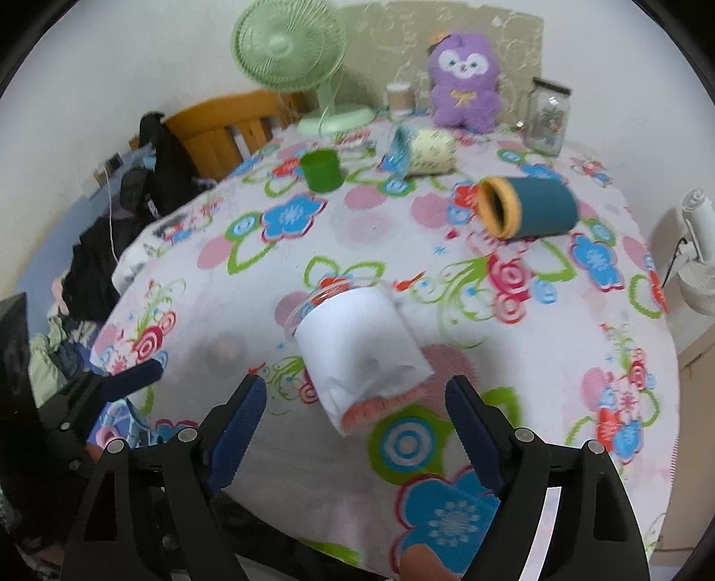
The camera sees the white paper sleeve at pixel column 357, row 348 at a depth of fourteen centimetres.
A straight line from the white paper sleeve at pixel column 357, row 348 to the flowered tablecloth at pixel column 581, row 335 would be twenty centimetres long.
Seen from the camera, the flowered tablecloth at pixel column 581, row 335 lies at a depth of eighteen centimetres.
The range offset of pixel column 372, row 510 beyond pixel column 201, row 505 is ten centimetres.
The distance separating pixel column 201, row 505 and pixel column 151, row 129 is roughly one hundred eight centimetres.
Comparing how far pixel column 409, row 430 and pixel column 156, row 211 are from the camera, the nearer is pixel column 409, row 430.
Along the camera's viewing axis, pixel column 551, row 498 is twelve centimetres out.
